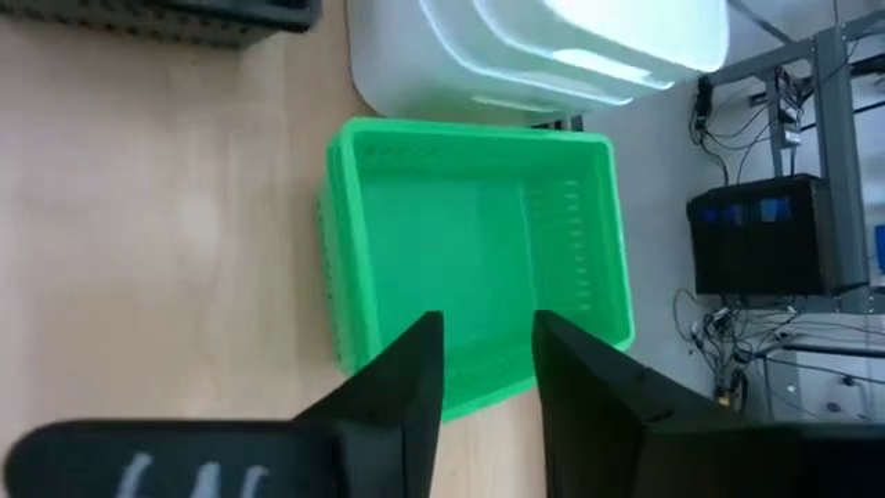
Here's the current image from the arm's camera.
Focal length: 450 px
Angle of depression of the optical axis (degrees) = 54 deg
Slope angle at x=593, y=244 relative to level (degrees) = 85 deg
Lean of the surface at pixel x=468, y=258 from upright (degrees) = 87 deg
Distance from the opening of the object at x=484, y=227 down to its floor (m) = 0.058 m
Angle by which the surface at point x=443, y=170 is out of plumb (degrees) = 8 deg
